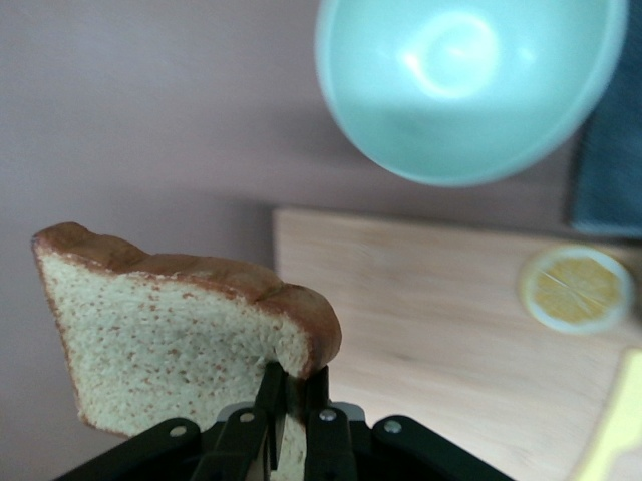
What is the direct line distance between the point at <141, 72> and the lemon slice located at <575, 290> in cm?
~35.0 centimetres
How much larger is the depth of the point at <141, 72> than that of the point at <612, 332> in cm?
~6.6 centimetres
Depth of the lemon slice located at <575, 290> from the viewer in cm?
~23.8 centimetres
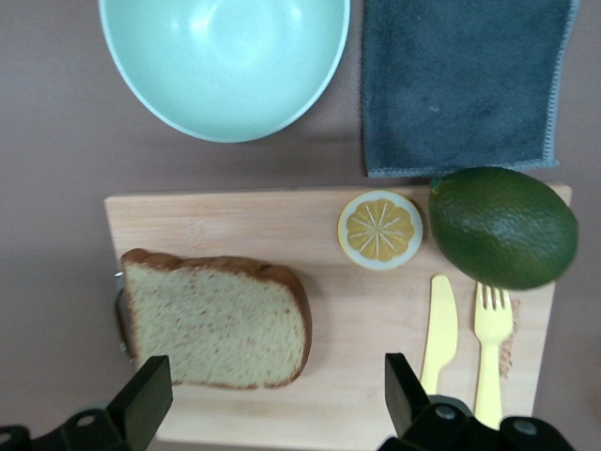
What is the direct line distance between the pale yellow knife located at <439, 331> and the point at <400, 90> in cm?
~17.7 centimetres
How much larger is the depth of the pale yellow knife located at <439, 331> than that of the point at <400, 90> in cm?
~4.2 centimetres
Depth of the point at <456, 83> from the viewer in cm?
~22.8 centimetres
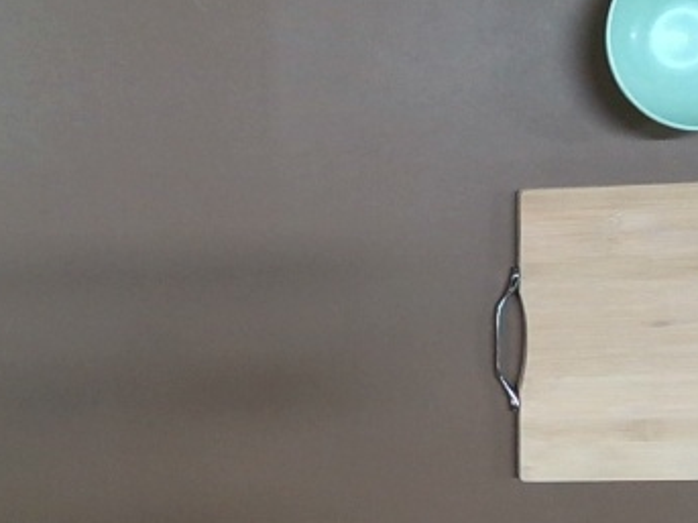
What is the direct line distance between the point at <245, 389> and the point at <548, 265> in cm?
~26.4 centimetres
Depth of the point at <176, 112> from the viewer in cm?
~61.8 centimetres
